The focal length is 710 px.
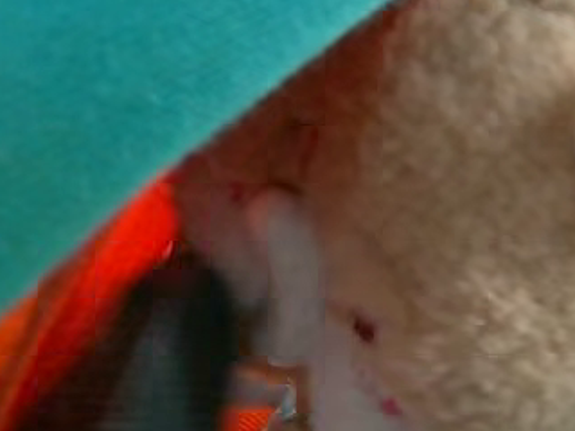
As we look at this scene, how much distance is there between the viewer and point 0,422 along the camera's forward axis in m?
0.065

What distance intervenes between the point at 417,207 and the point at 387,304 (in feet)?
0.033

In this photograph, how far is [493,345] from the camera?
61 mm

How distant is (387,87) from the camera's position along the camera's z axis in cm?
6.4

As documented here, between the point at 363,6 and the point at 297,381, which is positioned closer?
the point at 363,6

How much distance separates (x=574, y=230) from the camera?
6.0 centimetres

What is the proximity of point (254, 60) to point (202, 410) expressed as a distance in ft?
0.142

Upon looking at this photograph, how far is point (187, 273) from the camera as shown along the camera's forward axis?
0.082 meters

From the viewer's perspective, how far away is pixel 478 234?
0.062 metres

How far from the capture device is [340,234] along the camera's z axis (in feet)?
0.232

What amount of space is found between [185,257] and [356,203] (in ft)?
0.085

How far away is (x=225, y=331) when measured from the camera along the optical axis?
8.6 centimetres

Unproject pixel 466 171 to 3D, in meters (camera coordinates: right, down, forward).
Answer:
(0.016, -0.004, 0.062)

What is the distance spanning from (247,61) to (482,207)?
24 mm

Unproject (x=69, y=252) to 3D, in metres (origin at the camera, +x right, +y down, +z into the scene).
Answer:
(-0.017, 0.003, 0.058)

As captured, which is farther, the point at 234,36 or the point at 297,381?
the point at 297,381

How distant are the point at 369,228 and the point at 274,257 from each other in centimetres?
1.3

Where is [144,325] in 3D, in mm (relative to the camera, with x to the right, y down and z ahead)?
(-14, 11, 75)

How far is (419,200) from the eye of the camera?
0.210ft
